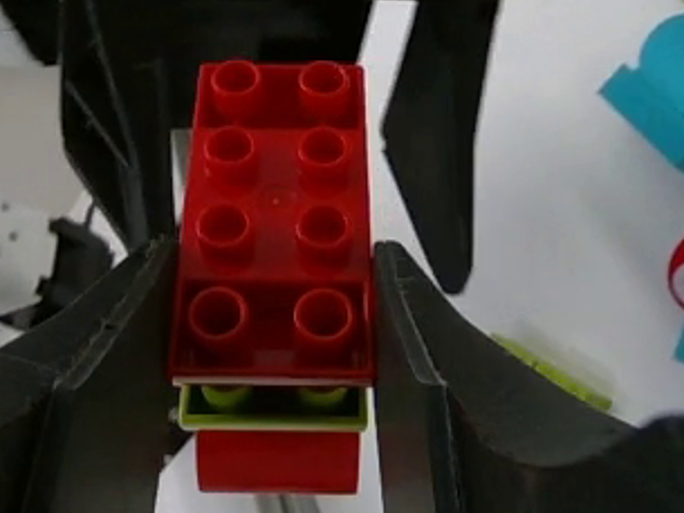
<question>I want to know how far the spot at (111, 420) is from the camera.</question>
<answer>9.7 cm</answer>
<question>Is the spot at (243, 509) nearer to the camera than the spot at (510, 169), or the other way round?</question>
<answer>the spot at (510, 169)</answer>
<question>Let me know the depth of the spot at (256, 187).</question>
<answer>15.0 cm</answer>
